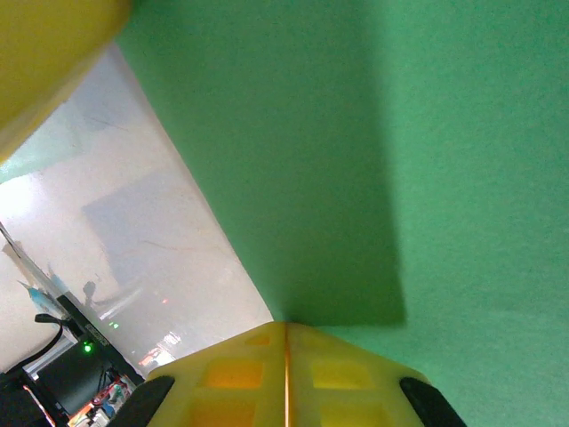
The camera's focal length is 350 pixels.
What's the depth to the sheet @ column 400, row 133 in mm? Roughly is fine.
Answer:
about 54 mm
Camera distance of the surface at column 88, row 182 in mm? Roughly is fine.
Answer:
about 143 mm
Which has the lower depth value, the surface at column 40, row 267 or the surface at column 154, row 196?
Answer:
the surface at column 154, row 196
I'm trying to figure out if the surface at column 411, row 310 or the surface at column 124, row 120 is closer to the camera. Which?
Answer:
the surface at column 411, row 310
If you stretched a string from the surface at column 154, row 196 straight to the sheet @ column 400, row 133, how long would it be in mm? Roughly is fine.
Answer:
about 79 mm
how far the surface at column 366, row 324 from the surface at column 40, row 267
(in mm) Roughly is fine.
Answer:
about 557 mm
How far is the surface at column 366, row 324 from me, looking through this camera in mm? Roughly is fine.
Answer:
about 86 mm
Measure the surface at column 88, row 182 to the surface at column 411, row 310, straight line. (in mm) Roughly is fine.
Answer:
about 132 mm
